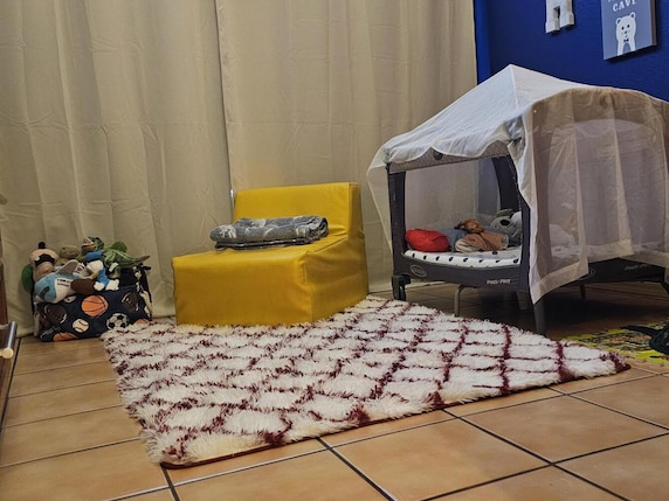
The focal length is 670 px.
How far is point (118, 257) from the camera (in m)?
3.217
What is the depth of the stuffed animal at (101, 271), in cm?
306.8
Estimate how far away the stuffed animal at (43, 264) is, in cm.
315.2
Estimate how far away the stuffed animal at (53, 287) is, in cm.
297.1
